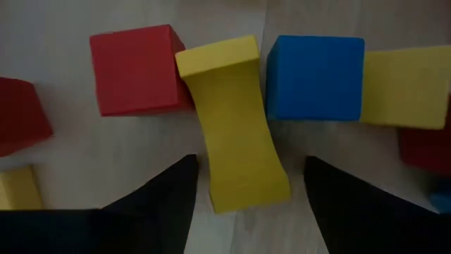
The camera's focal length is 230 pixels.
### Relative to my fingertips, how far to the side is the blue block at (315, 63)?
right 20 millimeters

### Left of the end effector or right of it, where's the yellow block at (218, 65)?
left

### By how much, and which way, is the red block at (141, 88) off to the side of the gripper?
left 40 millimeters

